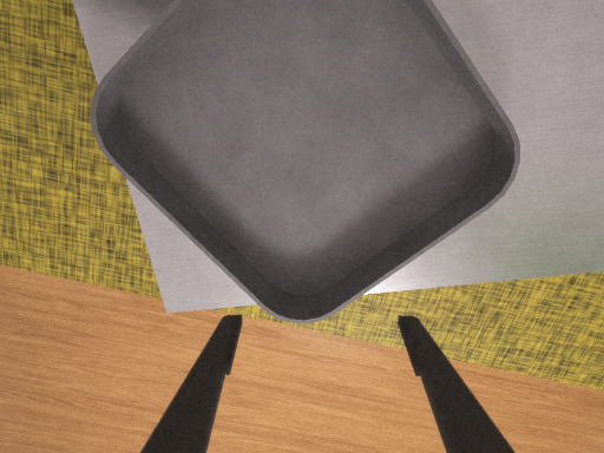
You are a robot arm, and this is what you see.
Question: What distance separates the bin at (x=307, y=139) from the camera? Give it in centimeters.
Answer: 41.2

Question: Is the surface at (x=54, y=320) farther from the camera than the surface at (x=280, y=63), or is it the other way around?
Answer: surface at (x=54, y=320)

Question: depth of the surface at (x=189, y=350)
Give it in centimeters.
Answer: 127.7

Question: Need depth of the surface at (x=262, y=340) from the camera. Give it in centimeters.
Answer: 125.5

